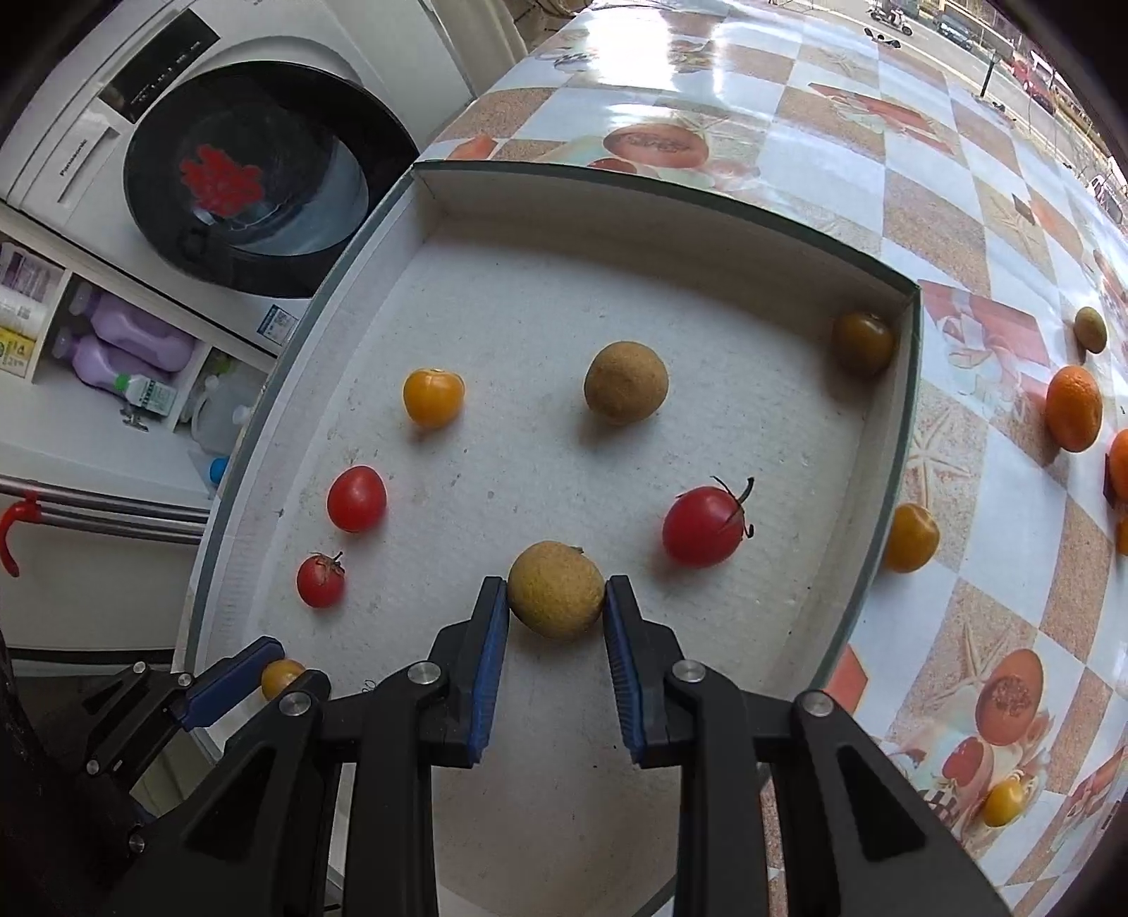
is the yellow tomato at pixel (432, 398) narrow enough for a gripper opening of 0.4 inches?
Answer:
no
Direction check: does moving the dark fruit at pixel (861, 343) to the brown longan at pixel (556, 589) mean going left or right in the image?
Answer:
left
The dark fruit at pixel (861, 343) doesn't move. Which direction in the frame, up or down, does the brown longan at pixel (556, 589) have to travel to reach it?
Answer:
up
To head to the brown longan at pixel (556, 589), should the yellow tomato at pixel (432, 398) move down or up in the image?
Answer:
down
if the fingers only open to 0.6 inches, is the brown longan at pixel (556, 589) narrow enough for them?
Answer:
no
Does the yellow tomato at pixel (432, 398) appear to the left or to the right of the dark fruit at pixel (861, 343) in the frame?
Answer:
left
